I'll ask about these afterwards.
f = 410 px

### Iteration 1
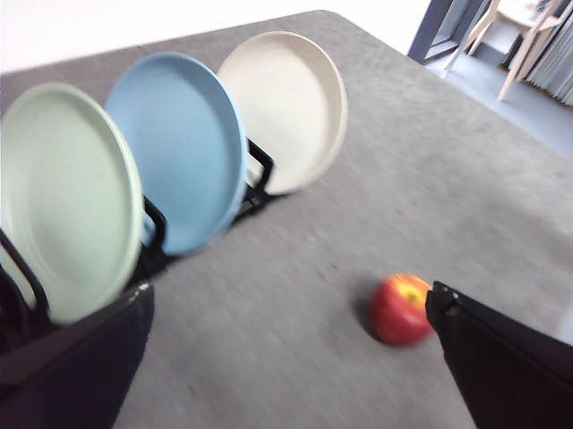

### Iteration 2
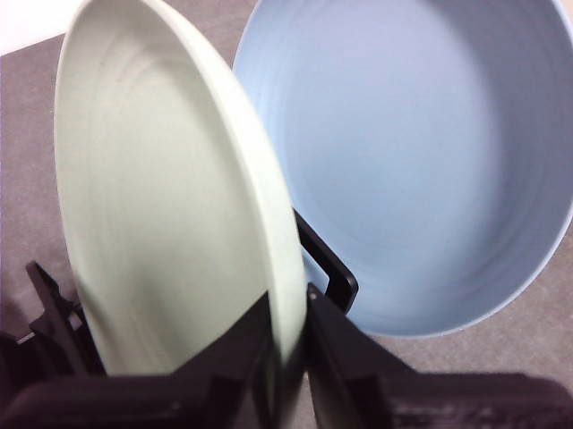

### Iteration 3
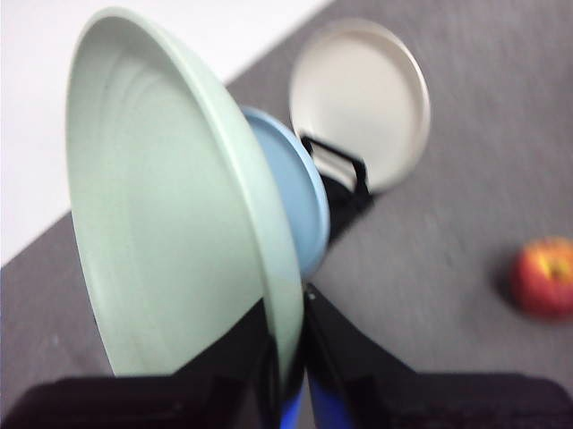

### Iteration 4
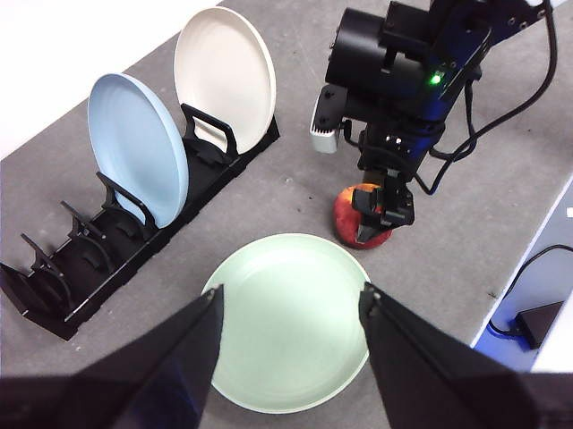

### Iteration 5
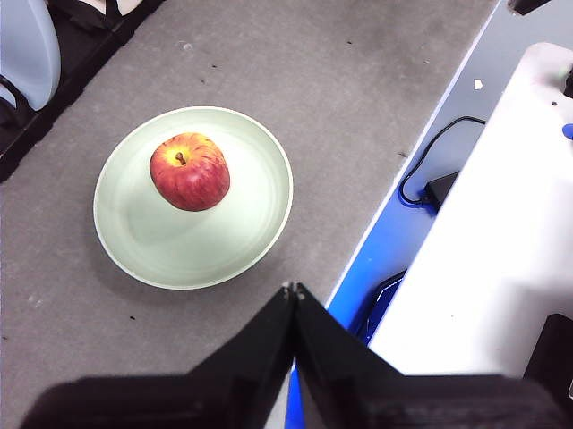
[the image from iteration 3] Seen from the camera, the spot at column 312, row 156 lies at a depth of 54 centimetres.
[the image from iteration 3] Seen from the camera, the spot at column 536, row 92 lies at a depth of 56 centimetres.
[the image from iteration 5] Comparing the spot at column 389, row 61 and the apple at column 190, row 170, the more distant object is the spot at column 389, row 61.
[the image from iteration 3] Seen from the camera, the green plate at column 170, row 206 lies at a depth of 18 centimetres.
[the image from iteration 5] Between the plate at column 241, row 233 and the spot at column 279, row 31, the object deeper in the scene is the spot at column 279, row 31.
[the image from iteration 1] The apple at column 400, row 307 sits 42 centimetres from the camera.
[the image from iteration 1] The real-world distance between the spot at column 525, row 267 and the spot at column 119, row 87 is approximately 59 centimetres.
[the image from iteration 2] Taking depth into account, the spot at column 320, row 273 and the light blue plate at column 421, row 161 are 8 centimetres apart.
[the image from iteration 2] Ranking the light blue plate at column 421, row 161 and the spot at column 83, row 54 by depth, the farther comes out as the light blue plate at column 421, row 161.
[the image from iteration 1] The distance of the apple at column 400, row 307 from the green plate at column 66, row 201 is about 34 centimetres.
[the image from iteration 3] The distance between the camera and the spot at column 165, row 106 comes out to 16 centimetres.
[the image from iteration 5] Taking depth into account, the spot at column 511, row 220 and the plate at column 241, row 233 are 27 centimetres apart.
